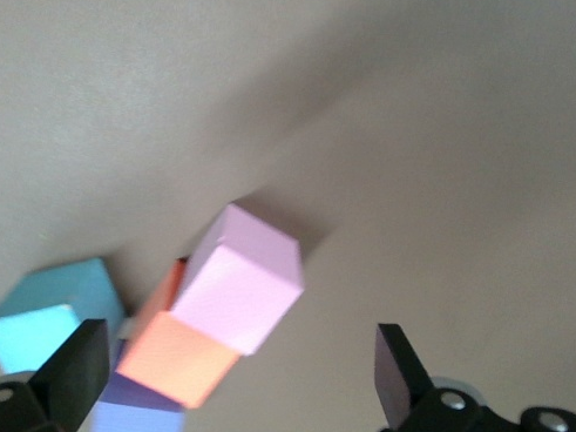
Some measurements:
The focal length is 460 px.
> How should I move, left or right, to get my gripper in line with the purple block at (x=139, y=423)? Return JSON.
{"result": "left"}
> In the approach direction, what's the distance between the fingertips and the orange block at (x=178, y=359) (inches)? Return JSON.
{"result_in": 4.8}
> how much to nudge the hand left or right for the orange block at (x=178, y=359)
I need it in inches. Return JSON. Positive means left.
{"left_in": 2.0}
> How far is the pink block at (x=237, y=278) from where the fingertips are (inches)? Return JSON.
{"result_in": 4.4}
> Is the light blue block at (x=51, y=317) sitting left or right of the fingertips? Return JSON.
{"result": "left"}
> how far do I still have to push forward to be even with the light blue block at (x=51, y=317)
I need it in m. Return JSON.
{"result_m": 0.119}
